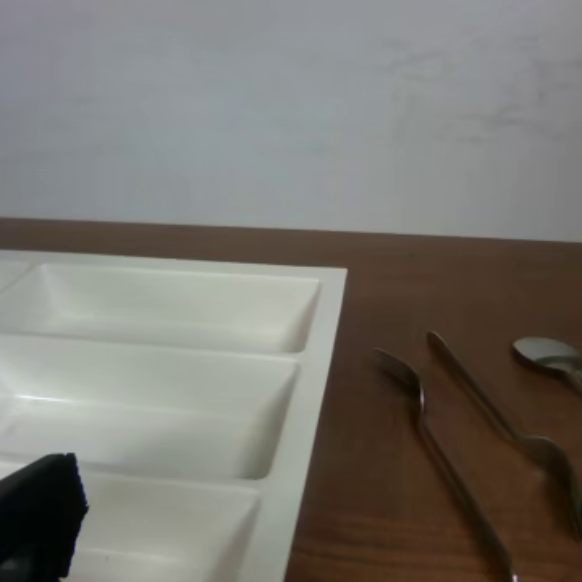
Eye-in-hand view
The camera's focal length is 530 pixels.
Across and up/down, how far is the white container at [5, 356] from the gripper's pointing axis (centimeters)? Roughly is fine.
22 centimeters to the left / 12 centimeters down
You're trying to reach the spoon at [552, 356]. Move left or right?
Right
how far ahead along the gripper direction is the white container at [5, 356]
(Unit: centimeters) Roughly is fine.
~23 centimeters
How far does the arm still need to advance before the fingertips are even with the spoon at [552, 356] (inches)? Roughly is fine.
~11 inches
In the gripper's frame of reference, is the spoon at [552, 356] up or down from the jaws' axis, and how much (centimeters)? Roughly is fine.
14 centimeters down
